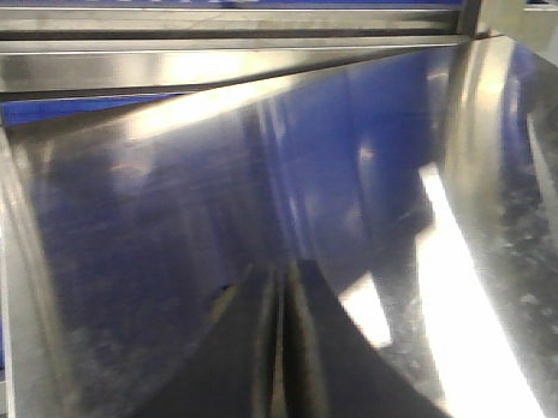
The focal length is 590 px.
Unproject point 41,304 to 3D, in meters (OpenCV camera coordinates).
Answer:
(-0.157, 0.062, 0.402)

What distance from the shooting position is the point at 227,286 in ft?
1.366

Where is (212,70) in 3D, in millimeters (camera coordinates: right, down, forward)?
(-73, -151, 633)

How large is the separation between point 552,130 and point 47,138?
48.8cm

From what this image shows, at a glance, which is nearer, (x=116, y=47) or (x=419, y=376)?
(x=419, y=376)

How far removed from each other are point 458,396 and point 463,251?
12.4cm

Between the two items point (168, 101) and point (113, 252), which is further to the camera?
point (168, 101)

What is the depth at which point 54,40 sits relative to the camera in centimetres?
58.9

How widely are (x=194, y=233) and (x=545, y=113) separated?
39.1cm

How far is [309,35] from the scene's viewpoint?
700 mm

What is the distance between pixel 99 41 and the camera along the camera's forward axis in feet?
1.908

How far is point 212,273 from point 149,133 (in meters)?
0.196

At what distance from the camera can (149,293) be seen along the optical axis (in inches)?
16.11

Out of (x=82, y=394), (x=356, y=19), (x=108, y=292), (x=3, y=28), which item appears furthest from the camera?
(x=356, y=19)

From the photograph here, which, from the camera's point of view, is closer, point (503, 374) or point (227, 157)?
point (503, 374)

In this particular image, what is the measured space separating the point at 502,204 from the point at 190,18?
370 millimetres

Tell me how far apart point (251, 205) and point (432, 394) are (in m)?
0.200

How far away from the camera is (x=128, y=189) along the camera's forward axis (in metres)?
0.497

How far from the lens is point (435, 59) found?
2.290ft

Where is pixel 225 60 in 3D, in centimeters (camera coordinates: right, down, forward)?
(-5.8, -16.1, 63.0)

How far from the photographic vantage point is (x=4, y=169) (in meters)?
0.516

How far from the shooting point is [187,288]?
1.357ft

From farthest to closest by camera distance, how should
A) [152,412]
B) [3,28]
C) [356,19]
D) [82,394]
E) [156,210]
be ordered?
[356,19] > [3,28] > [156,210] > [82,394] > [152,412]
